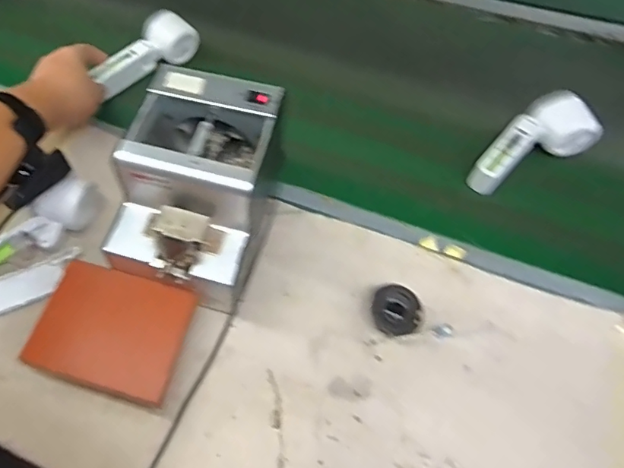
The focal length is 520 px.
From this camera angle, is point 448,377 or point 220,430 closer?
point 220,430

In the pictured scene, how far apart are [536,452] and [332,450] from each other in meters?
0.17

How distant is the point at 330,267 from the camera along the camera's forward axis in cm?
54.3

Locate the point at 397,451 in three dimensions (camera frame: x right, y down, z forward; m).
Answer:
(0.067, 0.181, 0.483)

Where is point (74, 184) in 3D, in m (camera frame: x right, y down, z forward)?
(-0.248, -0.051, 0.502)

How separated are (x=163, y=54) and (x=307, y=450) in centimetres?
50.6

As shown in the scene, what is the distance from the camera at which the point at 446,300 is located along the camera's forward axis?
0.55m

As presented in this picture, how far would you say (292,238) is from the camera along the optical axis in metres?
0.55

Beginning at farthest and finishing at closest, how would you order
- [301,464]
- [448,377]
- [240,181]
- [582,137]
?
[582,137] > [448,377] > [301,464] > [240,181]

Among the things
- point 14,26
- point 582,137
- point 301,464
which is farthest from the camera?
point 14,26

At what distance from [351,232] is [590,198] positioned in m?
0.32

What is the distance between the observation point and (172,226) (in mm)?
438

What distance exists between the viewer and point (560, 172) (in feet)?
2.29

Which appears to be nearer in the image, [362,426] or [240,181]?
[240,181]

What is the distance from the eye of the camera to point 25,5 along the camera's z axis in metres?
0.76

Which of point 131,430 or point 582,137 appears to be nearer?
point 131,430

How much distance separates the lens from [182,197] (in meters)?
0.45

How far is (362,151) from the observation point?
2.413ft

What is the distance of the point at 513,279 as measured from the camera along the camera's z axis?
55.7 cm

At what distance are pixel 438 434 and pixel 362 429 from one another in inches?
2.60

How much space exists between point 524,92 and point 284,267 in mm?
473

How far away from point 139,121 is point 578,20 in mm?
736

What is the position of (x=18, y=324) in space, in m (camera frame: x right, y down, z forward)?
(-0.286, 0.088, 0.476)
